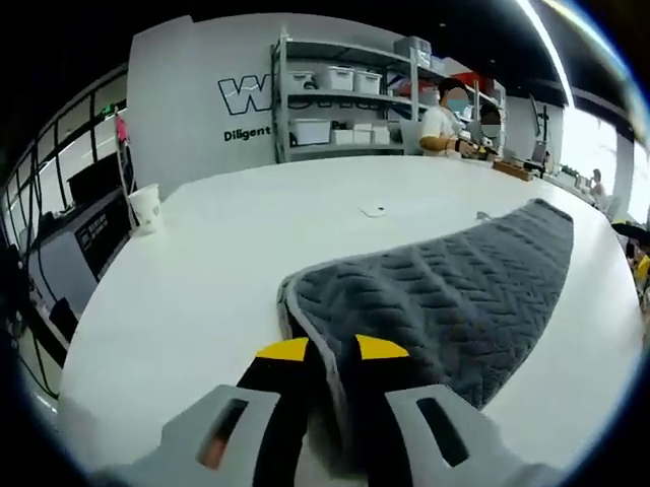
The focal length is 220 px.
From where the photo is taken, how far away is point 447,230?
11.12 inches

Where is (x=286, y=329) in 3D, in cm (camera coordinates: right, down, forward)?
(-3.1, 6.4, 14.8)

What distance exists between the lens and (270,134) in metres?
2.172

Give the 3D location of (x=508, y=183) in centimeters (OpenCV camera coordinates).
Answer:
(75.0, -25.1, 64.4)

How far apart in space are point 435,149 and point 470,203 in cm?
114.6

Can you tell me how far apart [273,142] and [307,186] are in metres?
2.108

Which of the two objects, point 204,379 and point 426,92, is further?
point 426,92

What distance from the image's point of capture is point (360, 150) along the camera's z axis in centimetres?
262.0

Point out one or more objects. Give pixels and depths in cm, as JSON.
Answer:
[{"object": "white counter", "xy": [204, 294], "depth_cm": 18.5}, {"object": "grey quilted fabric towel", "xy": [457, 294], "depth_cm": 15.5}]

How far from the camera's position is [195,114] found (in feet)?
5.440

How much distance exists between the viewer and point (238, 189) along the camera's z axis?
1.716 ft

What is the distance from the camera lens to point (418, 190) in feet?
1.500

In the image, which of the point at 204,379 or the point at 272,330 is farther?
the point at 272,330

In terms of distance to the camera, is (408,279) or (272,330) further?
(408,279)

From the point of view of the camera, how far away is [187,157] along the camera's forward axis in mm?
1832

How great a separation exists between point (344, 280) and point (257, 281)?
8.9cm

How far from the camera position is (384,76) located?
2.250 metres

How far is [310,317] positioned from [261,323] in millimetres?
48
